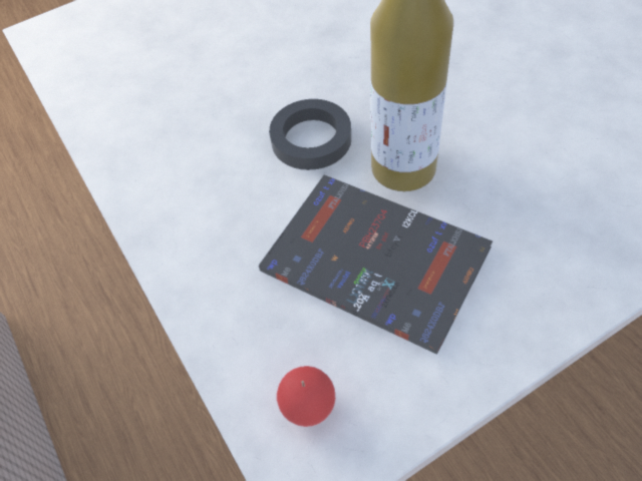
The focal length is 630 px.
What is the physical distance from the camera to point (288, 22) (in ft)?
3.46

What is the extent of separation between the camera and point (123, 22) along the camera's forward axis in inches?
42.81

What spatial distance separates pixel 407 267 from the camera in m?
0.75

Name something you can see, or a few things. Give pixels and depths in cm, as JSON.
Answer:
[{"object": "book", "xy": [378, 261], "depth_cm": 76.0}]

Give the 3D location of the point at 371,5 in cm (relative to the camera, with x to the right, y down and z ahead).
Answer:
(8.6, -39.8, 106.6)

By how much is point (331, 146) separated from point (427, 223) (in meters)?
0.17

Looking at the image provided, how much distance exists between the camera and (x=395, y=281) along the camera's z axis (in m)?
0.74

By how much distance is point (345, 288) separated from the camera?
0.74 metres

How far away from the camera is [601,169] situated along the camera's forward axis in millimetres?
832

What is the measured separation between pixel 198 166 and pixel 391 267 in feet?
1.05

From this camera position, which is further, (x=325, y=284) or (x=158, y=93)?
(x=158, y=93)

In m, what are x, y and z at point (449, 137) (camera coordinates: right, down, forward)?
(0.180, -0.144, 0.883)

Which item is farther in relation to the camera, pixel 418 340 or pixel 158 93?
pixel 158 93

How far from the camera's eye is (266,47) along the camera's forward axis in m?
1.02

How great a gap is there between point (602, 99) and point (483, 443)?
30.49 inches

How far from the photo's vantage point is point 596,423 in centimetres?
135.1

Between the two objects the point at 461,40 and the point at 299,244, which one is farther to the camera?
the point at 461,40

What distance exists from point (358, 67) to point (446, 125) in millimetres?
180
